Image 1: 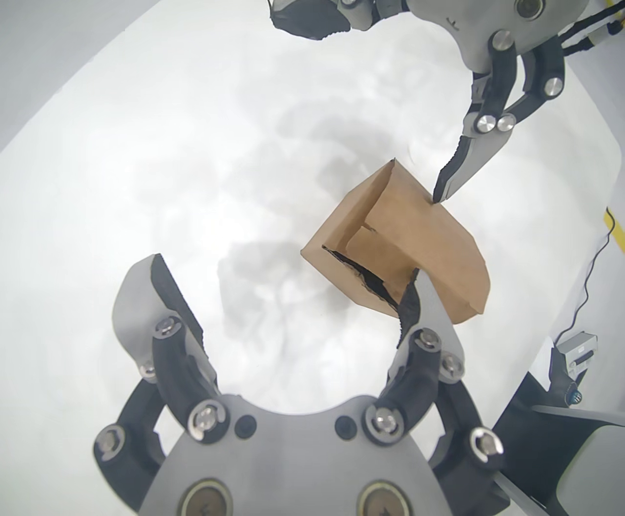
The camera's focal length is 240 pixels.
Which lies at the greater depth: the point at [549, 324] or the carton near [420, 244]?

point at [549, 324]

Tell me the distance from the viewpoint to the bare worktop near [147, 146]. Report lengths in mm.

201

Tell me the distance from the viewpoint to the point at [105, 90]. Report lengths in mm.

193

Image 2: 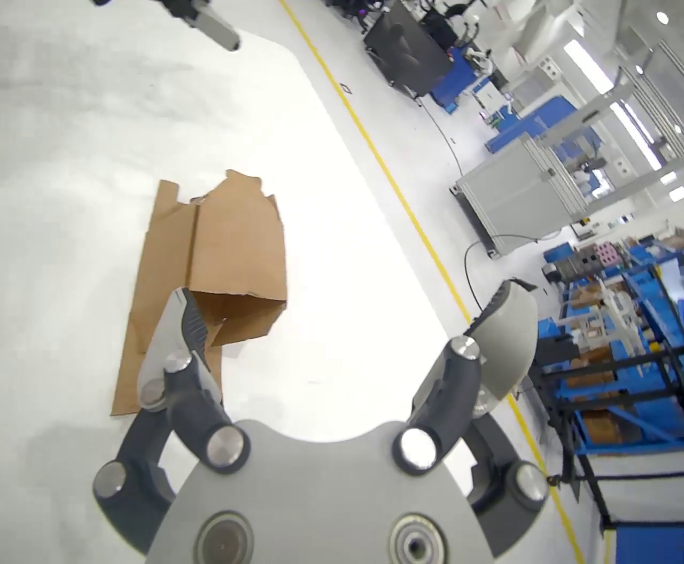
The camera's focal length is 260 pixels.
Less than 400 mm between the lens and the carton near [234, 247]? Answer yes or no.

yes

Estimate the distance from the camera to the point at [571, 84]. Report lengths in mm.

4612

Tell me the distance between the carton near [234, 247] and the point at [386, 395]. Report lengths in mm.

277

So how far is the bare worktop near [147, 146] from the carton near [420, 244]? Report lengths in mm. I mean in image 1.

233

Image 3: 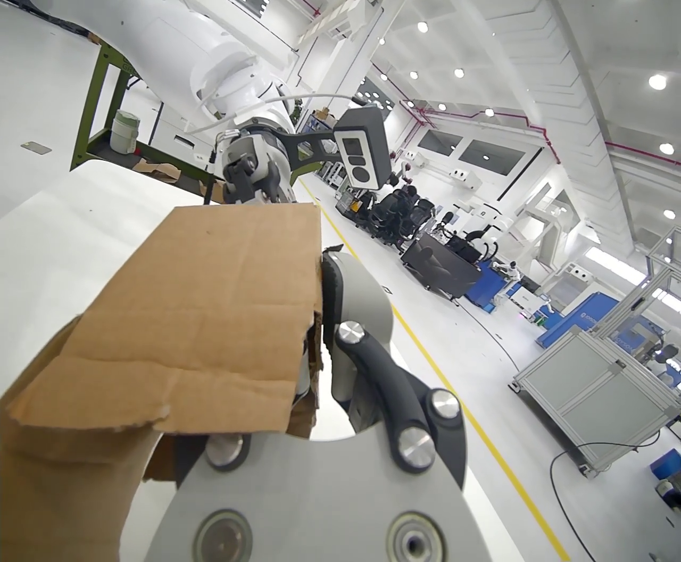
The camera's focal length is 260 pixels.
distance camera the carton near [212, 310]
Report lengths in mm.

79

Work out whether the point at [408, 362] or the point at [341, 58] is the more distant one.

point at [341, 58]

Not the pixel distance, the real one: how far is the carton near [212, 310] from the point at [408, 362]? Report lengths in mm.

2019

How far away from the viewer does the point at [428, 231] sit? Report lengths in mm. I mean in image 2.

2177

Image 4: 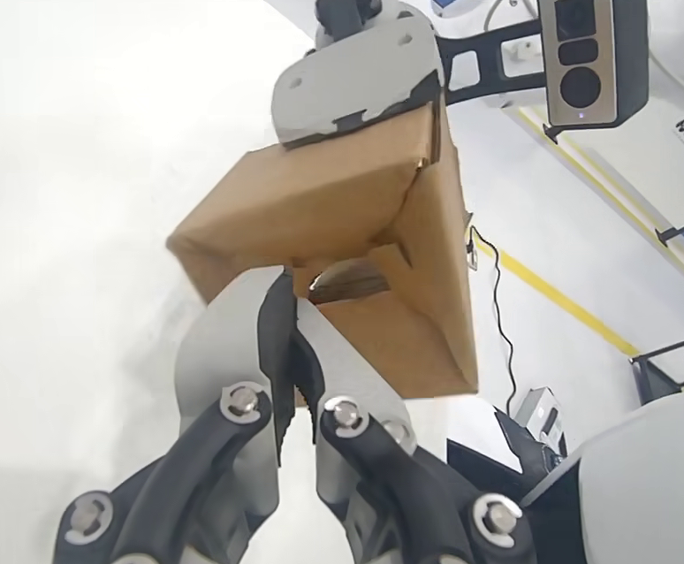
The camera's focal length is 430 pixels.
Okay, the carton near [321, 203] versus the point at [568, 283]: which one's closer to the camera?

carton near [321, 203]

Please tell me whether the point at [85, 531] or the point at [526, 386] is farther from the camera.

point at [526, 386]

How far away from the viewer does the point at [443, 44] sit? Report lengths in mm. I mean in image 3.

4726

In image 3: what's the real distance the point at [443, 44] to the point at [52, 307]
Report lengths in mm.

6847

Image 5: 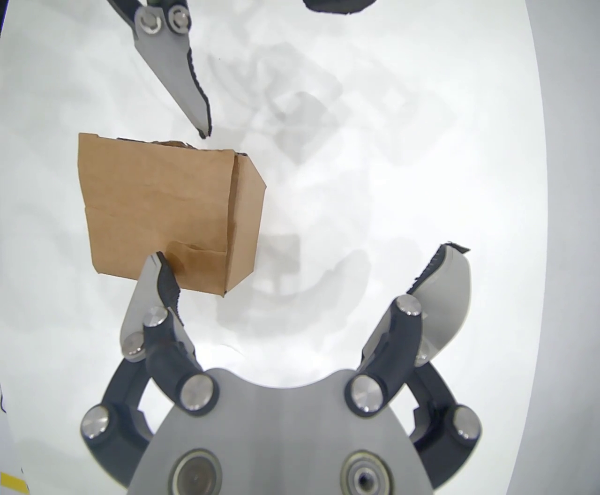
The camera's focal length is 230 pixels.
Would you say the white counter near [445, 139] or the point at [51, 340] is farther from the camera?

point at [51, 340]

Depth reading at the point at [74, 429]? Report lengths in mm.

226

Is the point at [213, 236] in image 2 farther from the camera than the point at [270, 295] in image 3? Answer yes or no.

yes

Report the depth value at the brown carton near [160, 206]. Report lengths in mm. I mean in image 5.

119

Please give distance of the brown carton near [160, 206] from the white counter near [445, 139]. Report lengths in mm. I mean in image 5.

230

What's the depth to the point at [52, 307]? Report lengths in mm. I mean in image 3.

234

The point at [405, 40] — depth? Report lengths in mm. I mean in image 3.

5453

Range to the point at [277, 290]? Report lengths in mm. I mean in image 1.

223

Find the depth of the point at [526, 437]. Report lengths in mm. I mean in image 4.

868

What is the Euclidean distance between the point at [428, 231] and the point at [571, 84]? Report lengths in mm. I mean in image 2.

5823

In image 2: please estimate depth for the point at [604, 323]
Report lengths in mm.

2012

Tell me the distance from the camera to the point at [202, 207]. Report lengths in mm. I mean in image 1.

210

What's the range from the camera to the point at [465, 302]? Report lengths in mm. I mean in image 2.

2003

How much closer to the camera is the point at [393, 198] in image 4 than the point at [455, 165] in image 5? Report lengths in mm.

75

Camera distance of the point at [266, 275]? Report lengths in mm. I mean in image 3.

91

